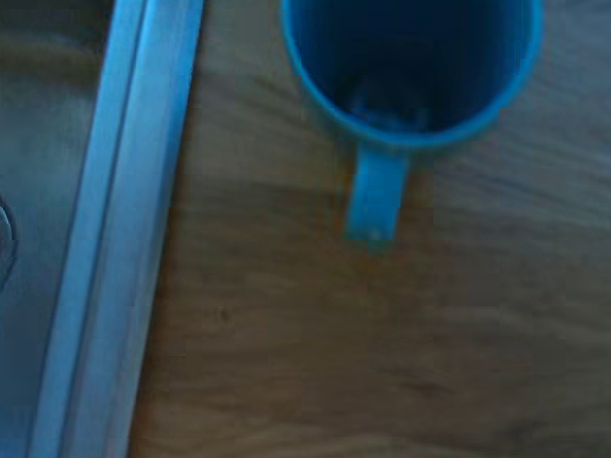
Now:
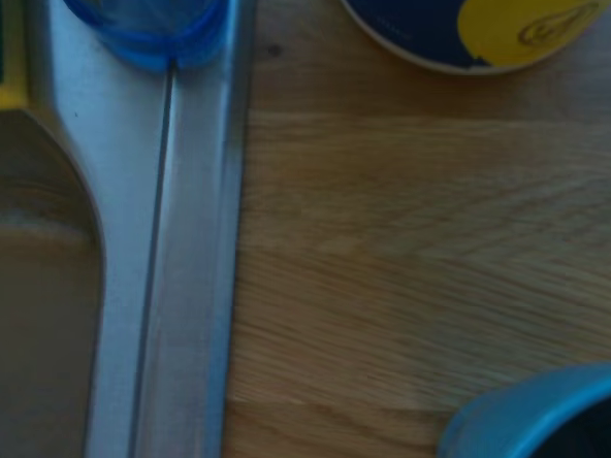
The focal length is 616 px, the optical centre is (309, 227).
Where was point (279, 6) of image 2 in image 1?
out of view
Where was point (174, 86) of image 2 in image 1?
out of view
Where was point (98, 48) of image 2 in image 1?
out of view
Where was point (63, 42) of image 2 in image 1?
out of view
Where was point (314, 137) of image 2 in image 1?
out of view
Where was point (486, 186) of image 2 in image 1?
out of view
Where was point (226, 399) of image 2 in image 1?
[199, 63]
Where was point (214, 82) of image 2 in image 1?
out of view
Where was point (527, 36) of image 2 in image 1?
out of view
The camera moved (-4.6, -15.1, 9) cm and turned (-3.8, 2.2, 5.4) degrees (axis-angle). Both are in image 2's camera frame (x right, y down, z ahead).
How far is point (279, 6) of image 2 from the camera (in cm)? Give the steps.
In image 1: out of view, so can't triangulate
Estimated depth ≈ 22.5 cm
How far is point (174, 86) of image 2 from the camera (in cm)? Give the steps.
In image 1: out of view, so can't triangulate
Estimated depth ≈ 22.0 cm
